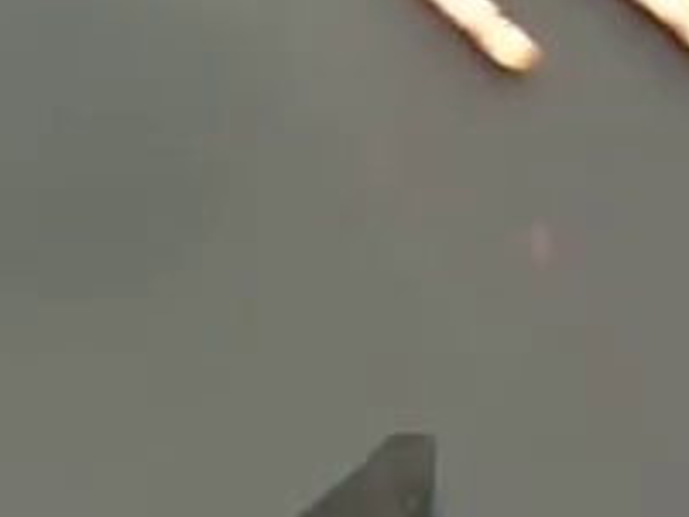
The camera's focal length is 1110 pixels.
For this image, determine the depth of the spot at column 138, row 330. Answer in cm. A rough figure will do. 27 cm
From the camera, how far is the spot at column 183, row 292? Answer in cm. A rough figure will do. 27 cm
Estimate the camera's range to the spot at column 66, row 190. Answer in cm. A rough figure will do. 29 cm
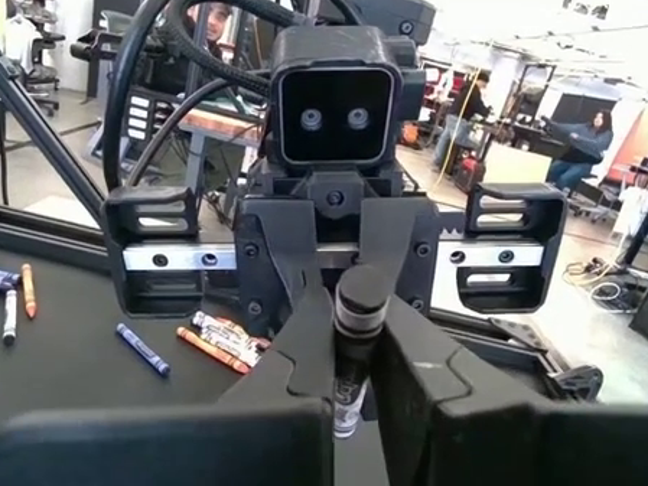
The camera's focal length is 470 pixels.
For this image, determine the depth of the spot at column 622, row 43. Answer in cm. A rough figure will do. 421 cm
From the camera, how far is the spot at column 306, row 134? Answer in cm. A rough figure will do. 19 cm
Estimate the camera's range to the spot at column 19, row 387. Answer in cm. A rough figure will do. 35 cm
